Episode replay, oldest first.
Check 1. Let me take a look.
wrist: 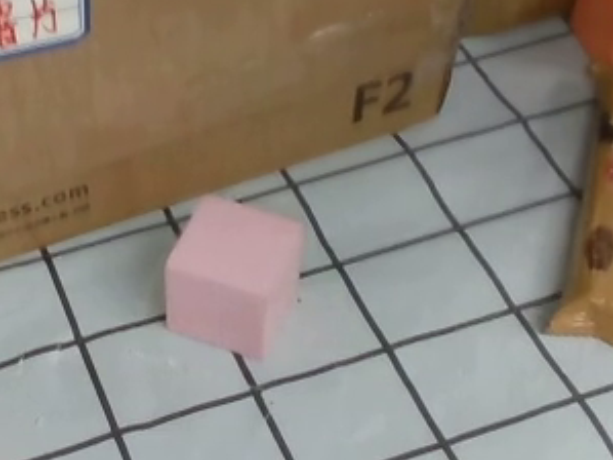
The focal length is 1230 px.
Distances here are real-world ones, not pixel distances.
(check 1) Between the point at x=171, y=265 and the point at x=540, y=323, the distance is 5.2 inches.
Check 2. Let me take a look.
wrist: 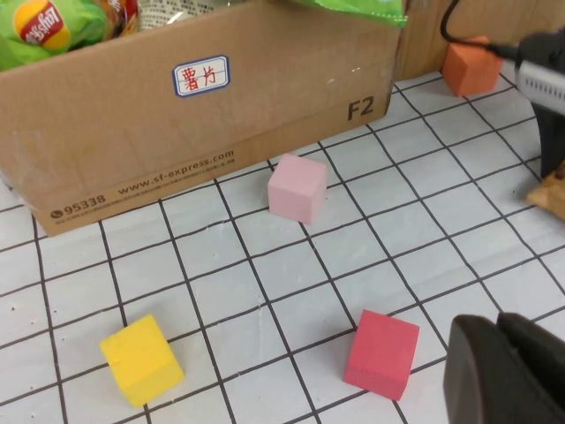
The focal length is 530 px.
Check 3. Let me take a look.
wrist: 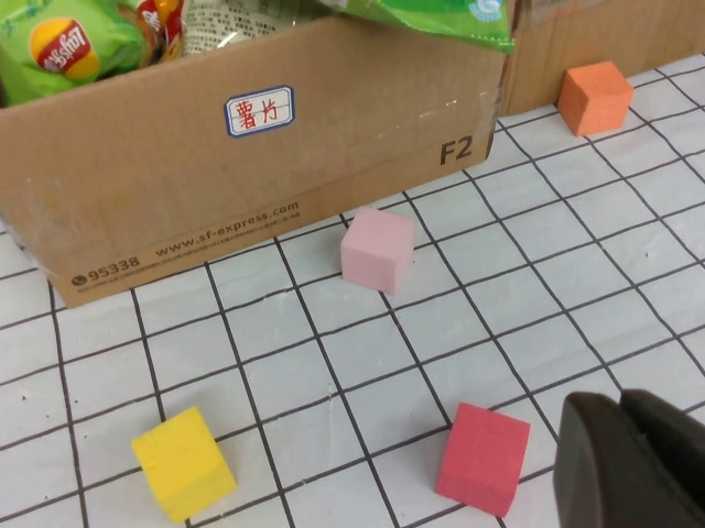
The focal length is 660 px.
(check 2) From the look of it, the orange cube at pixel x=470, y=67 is 18.7 inches from the camera.
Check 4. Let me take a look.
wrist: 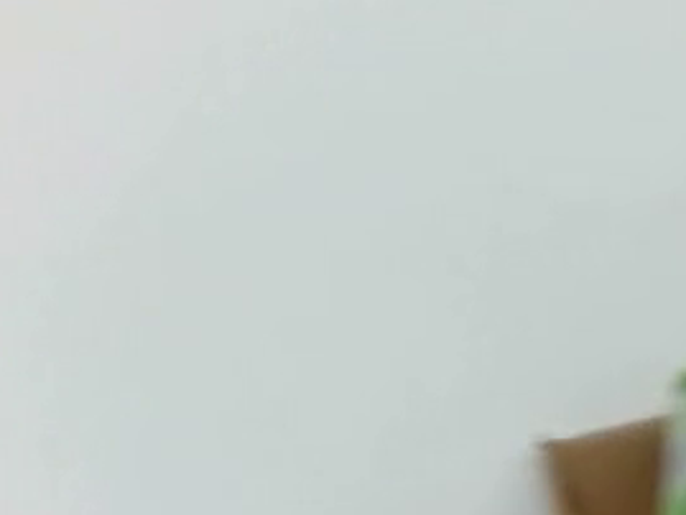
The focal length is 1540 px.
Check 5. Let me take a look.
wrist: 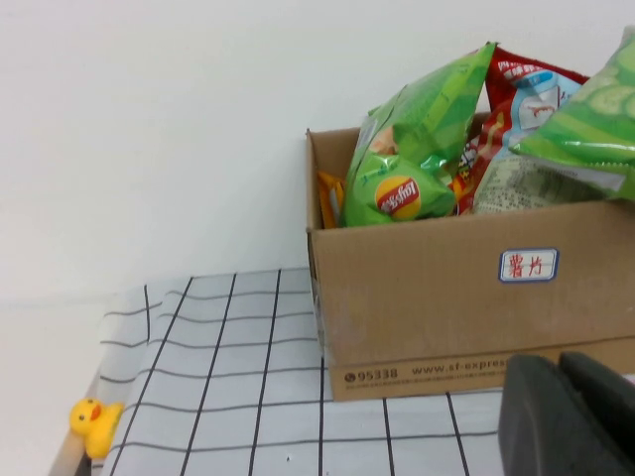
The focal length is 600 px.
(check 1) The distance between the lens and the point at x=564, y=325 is 17.1 inches.
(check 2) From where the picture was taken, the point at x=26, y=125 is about 12.9 inches away.
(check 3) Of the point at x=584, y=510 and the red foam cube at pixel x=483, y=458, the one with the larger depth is the red foam cube at pixel x=483, y=458.
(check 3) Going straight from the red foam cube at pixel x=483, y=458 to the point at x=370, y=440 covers 2.7 inches.
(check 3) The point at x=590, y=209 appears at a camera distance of 18.0 inches.
